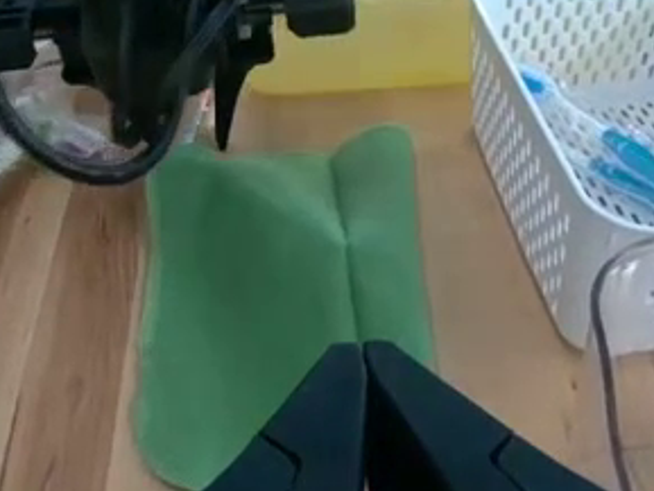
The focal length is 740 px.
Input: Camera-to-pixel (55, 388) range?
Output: ~12.0 inches
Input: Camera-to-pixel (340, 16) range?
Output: ~13.4 inches
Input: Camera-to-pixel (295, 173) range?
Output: ~14.7 inches
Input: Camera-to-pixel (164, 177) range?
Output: ~15.0 inches
